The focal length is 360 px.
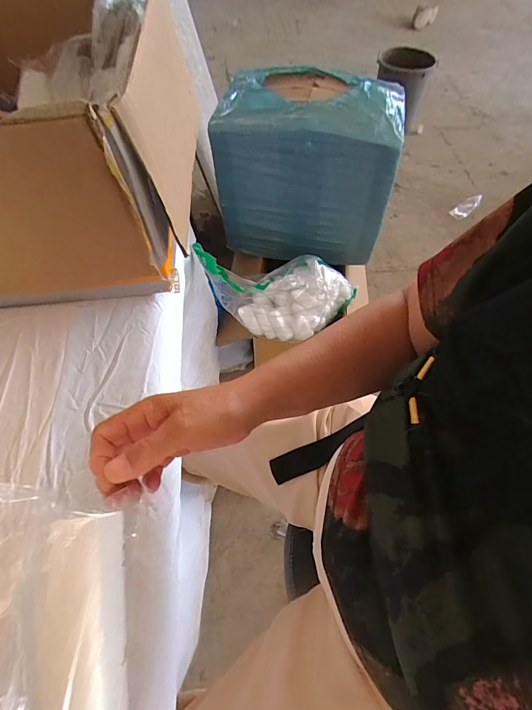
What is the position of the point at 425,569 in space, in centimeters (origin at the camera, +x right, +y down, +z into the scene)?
(9.1, 12.2, 20.3)

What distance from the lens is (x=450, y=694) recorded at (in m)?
0.183

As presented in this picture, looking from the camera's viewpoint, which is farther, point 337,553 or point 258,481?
point 258,481

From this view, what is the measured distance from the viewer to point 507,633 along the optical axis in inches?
6.69

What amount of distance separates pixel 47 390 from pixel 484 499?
1.341 ft

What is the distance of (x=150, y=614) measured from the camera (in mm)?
307

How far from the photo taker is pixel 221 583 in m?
0.822

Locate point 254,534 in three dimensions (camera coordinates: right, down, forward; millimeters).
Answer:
(-28, 445, 887)

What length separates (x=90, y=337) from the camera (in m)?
0.427

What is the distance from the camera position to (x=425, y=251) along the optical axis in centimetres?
147.4

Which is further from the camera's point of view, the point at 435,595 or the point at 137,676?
the point at 137,676

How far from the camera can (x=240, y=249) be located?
1056 mm

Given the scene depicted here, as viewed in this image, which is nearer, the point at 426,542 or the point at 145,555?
the point at 426,542

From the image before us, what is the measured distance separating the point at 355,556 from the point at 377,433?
0.125 metres

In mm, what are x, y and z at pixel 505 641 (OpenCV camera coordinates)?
(114, 135, 169)

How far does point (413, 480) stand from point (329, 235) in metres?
0.843

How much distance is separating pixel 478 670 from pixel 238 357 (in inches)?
36.42

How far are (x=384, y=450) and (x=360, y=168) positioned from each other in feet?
2.388

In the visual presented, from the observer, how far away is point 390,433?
0.246m

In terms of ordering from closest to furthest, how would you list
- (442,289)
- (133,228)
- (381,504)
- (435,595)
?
(435,595) < (381,504) < (442,289) < (133,228)

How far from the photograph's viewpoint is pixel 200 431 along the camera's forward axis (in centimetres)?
26.0

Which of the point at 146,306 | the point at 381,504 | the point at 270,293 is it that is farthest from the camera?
the point at 270,293

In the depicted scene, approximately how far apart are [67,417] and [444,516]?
356mm
